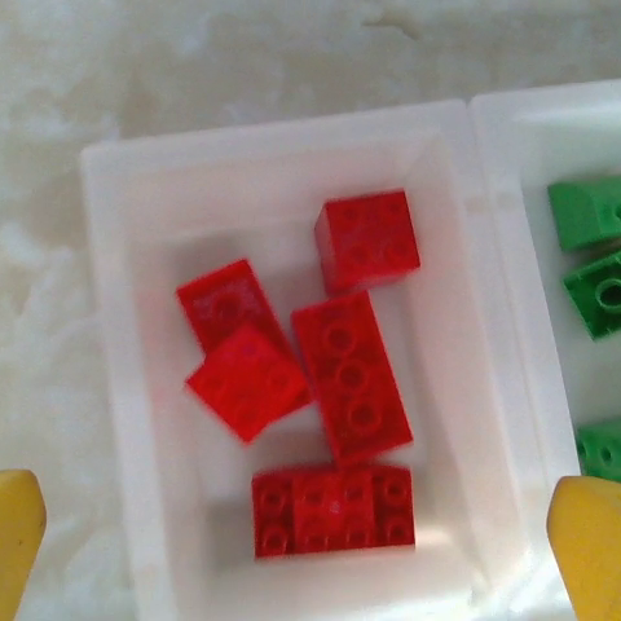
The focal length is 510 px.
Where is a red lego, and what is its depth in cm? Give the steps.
Location: (339, 335)
Endpoints: (328, 302), (376, 455)
Apparent size = √((376 − 328)² + (455 − 302)²) = 160 px
Real size ≈ 6.3 cm
Distance = focal length × real size ÷ apparent size = 510 × 6.3 ÷ 160 = 20.1 cm
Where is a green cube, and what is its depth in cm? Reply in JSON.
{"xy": [620, 206], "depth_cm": 20.8}
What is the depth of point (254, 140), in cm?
15.5
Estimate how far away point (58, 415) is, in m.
0.217
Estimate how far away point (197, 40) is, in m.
0.239
